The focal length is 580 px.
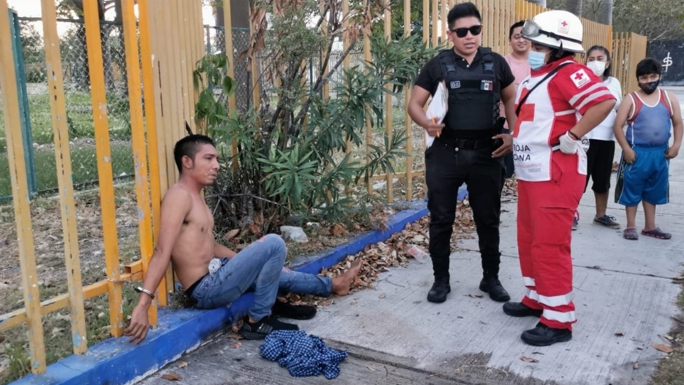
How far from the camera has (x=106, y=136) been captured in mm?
2817

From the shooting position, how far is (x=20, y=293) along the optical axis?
399 cm

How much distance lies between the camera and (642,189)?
17.8 ft

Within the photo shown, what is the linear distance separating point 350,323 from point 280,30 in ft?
7.04

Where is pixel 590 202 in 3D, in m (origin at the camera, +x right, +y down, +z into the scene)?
(2.99, 0.12, 7.03)

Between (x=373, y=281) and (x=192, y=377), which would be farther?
(x=373, y=281)

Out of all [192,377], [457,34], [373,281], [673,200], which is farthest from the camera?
[673,200]

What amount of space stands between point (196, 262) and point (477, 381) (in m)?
1.70

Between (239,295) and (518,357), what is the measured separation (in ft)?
5.39

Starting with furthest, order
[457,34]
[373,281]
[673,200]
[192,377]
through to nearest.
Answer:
[673,200]
[373,281]
[457,34]
[192,377]

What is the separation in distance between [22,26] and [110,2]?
9475 mm

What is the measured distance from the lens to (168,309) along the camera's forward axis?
11.4 feet

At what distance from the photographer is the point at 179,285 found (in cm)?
360

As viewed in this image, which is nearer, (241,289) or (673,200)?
(241,289)

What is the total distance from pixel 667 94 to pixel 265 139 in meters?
3.77

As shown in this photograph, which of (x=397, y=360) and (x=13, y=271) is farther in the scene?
(x=13, y=271)

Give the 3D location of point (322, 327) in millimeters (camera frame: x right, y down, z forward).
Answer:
(-123, 843, 3660)

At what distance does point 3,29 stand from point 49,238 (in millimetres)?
3361

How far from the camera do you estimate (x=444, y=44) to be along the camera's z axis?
18.6 feet

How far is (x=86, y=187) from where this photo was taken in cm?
710

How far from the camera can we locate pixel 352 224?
5.24 meters

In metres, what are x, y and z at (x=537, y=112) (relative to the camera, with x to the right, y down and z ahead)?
(1.13, -0.46, 3.38)

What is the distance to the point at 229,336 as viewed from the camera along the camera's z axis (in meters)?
3.54
